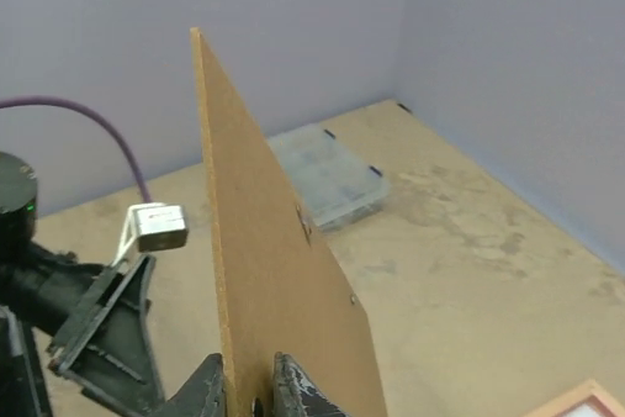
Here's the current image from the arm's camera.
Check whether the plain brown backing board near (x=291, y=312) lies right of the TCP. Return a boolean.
true
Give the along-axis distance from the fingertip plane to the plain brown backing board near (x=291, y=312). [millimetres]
37
